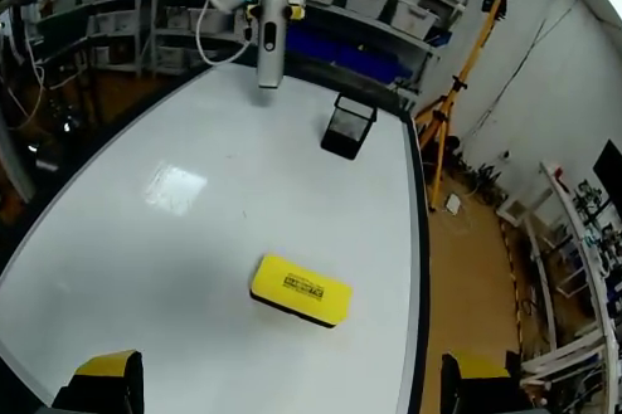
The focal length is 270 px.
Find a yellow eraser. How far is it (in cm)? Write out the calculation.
Location: (283, 286)
Opposite edges: (255, 273), (346, 310)
Size in the image = sqrt((346 - 255)**2 + (310 - 273)**2) = 98 px
True size ~ 11.0 cm
Distance = focal length * true size / size in the image = 270 * 11.0 / 98 = 30.3 cm
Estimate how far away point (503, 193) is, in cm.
226.2
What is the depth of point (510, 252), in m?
1.729
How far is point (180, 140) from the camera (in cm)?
42.3
